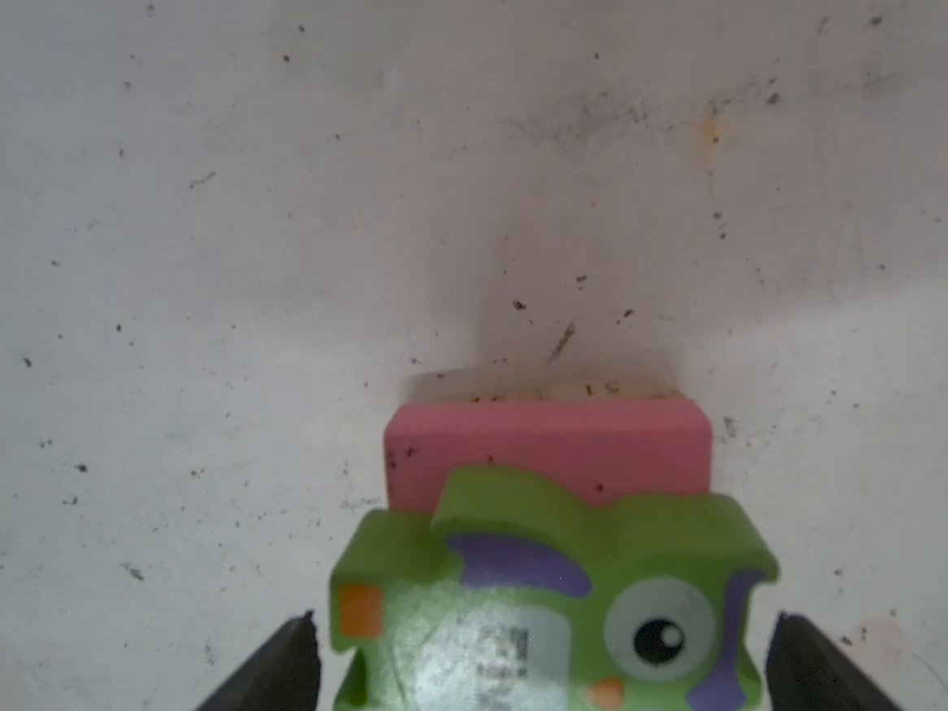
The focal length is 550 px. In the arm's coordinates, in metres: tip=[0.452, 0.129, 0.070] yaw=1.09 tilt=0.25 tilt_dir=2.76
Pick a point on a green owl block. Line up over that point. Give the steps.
Green owl block: pixel (540, 620)
Where the gripper would land: (539, 649)
Error right in the image ~ 0.000 m
Error up in the image ~ 0.010 m
Image right, in the arm's axes = (cos(yaw), sin(yaw)) = (cos(1.09), sin(1.09)) = (0.462, 0.887)
Image up, in the arm's axes = (-sin(yaw), cos(yaw)) = (-0.887, 0.462)
Move = error right * image right + error up * image up = 0.000 * (0.462, 0.887) + 0.010 * (-0.887, 0.462) = (-0.009, 0.005) m
New position = tip + move = (0.452, 0.129) + (-0.009, 0.005) = (0.443, 0.134) m
Length of the move = sqrt((-0.009)**2 + 0.005**2) = 0.010 m
Lined up to begin with (within 0.02 m)? 0.010 < 0.02, so yes
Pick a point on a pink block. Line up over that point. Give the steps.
Pink block: pixel (606, 447)
Where the gripper would land: (539, 649)
Error right in the image ~ 0.012 m
Error up in the image ~ 0.029 m
Image right, in the arm's axes = (cos(yaw), sin(yaw)) = (cos(1.09), sin(1.09)) = (0.462, 0.887)
Image up, in the arm's axes = (-sin(yaw), cos(yaw)) = (-0.887, 0.462)
Move = error right * image right + error up * image up = 0.012 * (0.462, 0.887) + 0.029 * (-0.887, 0.462) = (-0.020, 0.024) m
New position = tip + move = (0.452, 0.129) + (-0.020, 0.024) = (0.432, 0.153) m
Length of the move = sqrt((-0.020)**2 + 0.024**2) = 0.031 m
Lined up to begin with (within 0.02 m)? 0.031 >= 0.02, so no
